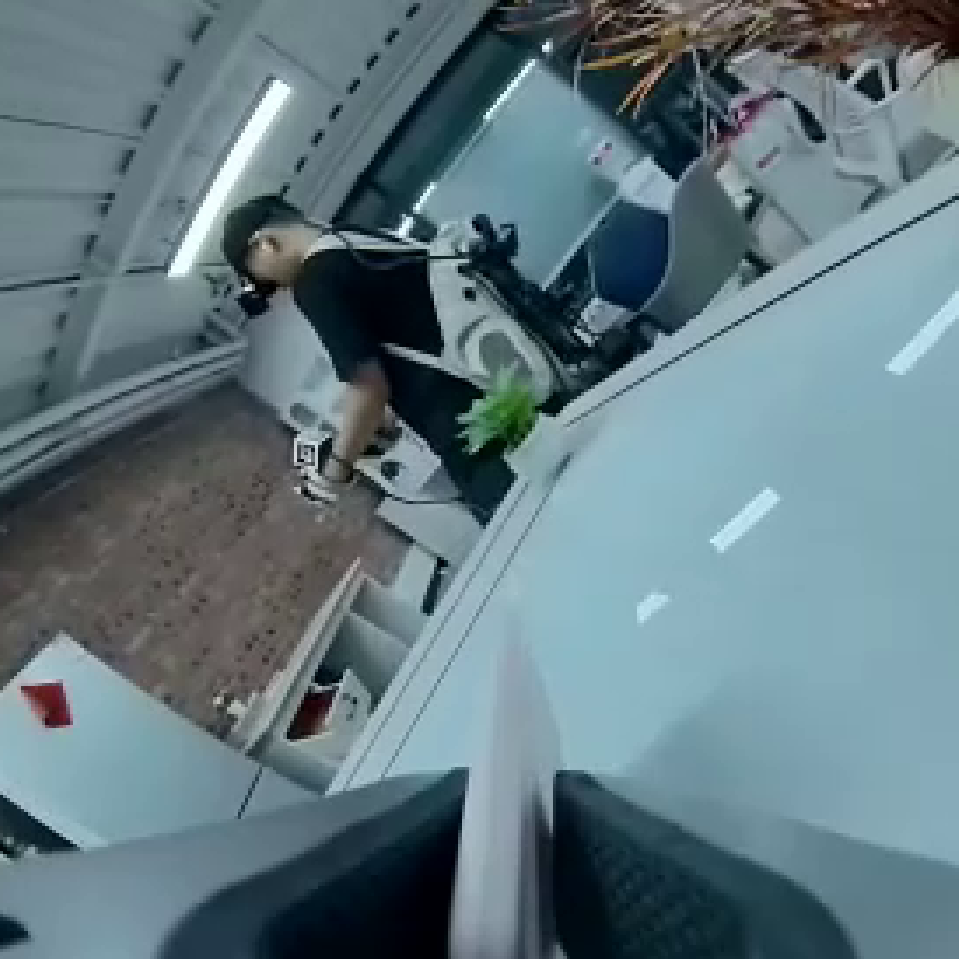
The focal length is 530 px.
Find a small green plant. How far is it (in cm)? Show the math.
Position in the image: (502, 418)
Opposite edges: (470, 449), (530, 390)
Size in the image = √((530 - 470)² + (449 - 390)²) = 84 px
Actual size ≈ 7.3 cm
Distance = focal length · actual size / size in the image = 530 · 7.3 / 84 = 46.1 cm
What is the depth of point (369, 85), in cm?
321.4
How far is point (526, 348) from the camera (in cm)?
92.6
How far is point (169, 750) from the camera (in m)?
1.423
